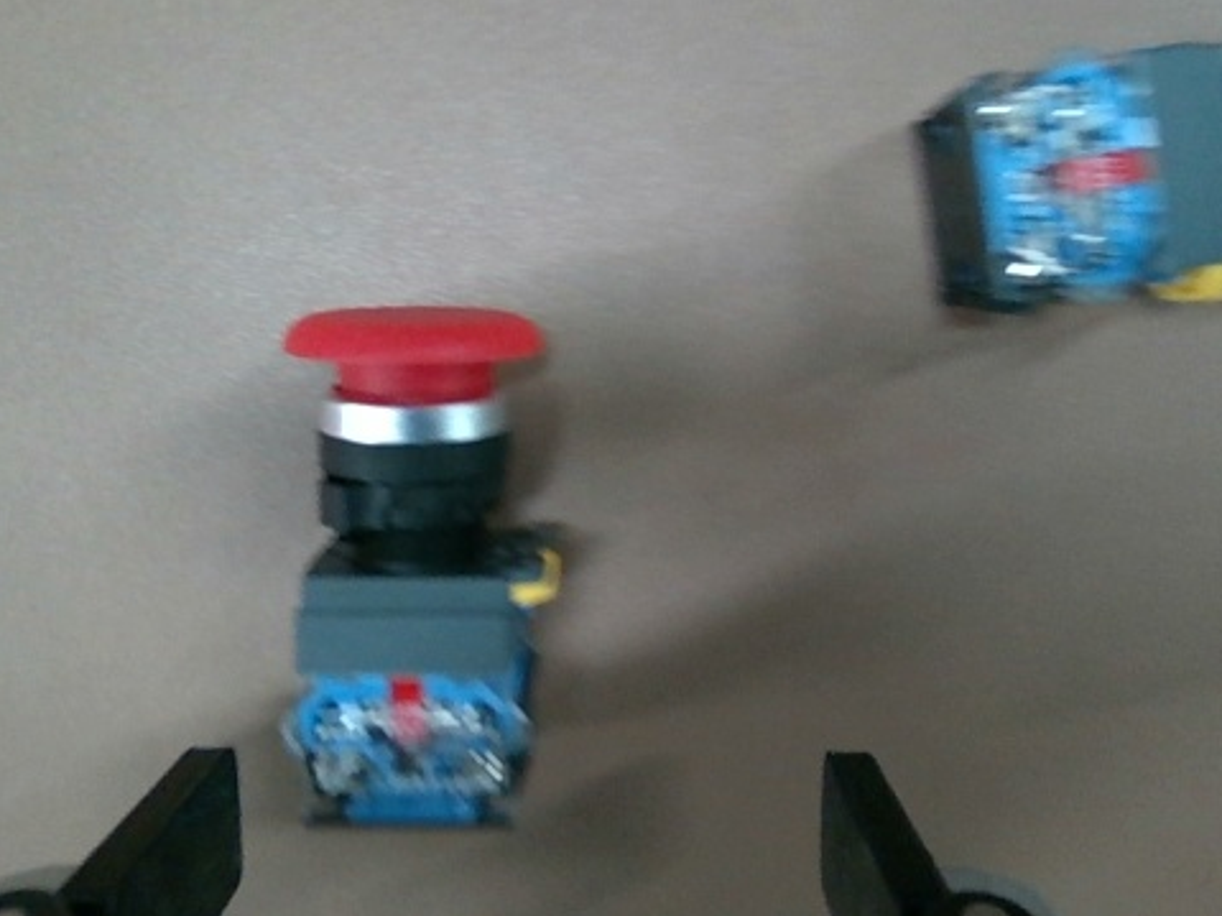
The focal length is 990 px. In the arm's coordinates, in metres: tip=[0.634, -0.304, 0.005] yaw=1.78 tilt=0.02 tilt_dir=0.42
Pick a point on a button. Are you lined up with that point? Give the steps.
Button: at (414, 544)
Where the gripper would land: (532, 773)
Gap right in the picture ≈ -0.017 m
Gap up in the picture ≈ 0.042 m
Picture right, in the arm's axes = (cos(yaw), sin(yaw)) = (cos(1.78), sin(1.78)) = (-0.208, 0.978)
Picture up, in the arm's axes = (-sin(yaw), cos(yaw)) = (-0.978, -0.208)
Move = gap right × picture right + gap up × picture up = -0.017 × (-0.208, 0.978) + 0.042 × (-0.978, -0.208) = (-0.038, -0.025) m
Goal = tip + move = (0.634, -0.304) + (-0.038, -0.025) = (0.596, -0.329) m
Length of the move = √((-0.038)² + (-0.025)²) = 0.045 m
Lined up (within 0.02 m)? 0.045 ≥ 0.02, so no
